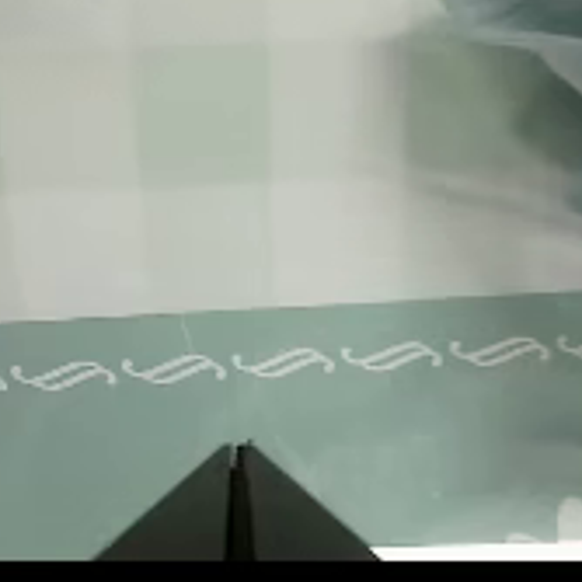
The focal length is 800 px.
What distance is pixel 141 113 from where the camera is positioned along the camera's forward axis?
24.0cm

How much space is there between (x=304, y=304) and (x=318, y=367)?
0.074 feet

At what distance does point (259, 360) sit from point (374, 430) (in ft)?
0.157

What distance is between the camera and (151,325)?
0.259 meters

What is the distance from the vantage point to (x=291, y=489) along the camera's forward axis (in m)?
0.163

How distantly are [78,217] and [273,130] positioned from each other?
66 mm

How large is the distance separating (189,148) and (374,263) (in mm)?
70

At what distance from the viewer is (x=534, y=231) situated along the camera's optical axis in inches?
10.46

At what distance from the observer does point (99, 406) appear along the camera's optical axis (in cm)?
26.4

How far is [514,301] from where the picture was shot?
0.271 metres

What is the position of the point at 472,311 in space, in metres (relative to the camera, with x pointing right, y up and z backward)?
(0.060, -0.007, -0.270)

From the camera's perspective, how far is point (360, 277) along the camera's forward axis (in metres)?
0.263

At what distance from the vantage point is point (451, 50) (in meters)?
0.247

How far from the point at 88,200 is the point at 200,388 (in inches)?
2.85

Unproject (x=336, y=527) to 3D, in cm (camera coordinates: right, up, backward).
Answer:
(0.8, -4.3, -14.4)

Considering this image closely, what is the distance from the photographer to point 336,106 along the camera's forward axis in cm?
24.7

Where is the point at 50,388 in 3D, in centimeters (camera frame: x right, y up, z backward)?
(-8.0, -3.3, -26.0)

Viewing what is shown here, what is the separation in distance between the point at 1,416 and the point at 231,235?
0.322ft
